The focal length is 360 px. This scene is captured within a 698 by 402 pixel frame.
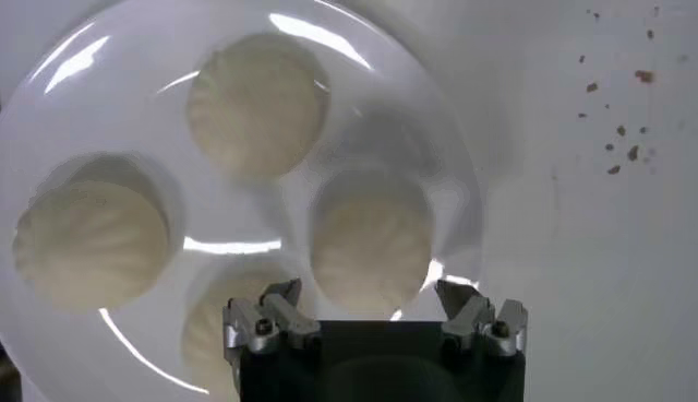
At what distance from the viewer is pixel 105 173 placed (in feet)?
0.751

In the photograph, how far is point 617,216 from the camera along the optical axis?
0.269 meters

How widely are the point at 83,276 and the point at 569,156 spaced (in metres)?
0.342

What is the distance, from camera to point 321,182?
9.64 inches

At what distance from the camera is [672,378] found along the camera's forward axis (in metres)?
0.289

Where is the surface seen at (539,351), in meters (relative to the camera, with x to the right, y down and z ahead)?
(0.147, 0.117, 0.280)

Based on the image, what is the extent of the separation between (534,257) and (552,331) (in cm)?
6.3

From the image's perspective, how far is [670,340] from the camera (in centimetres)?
28.5

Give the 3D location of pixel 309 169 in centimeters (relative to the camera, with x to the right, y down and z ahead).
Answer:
(-3.0, -2.2, 24.3)

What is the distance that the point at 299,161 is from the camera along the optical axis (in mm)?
241

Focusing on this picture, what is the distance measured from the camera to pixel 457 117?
252 millimetres

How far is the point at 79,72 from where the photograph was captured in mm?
208

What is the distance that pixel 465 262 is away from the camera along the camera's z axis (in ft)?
0.820

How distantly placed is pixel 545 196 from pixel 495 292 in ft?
0.265

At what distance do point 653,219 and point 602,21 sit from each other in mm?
152

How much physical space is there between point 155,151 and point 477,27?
23.2 cm

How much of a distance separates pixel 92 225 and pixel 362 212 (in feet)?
0.566

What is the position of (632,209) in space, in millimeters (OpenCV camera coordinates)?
(212, 5, 269)

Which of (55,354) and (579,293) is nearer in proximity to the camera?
(55,354)
